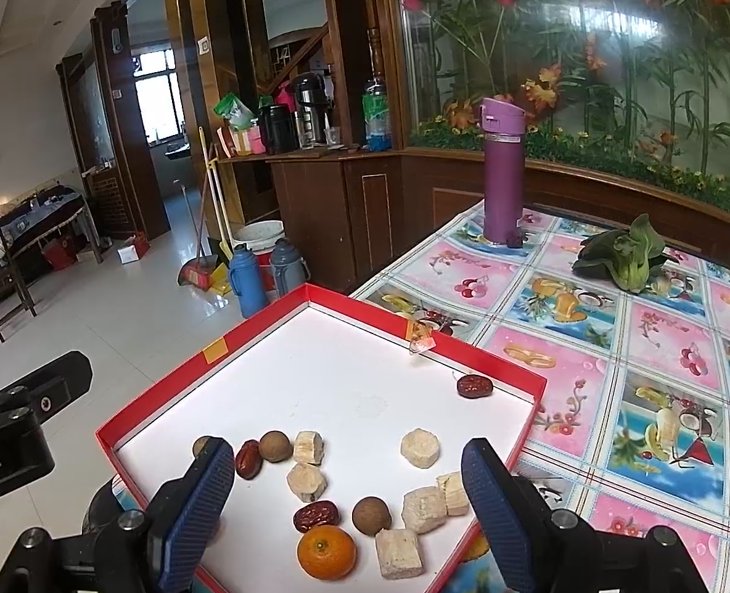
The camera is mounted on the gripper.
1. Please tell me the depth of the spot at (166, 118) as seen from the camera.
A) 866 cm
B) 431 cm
B
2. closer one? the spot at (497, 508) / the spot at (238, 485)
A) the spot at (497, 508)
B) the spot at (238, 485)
A
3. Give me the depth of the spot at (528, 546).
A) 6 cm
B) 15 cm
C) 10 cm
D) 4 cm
A
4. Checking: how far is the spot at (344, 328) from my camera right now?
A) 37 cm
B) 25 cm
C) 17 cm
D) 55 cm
A
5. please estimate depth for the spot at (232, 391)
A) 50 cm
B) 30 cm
B
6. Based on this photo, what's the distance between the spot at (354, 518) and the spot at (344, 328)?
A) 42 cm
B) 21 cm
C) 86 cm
B
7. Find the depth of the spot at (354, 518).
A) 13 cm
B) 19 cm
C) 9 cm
B
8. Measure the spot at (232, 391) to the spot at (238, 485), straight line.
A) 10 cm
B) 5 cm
A
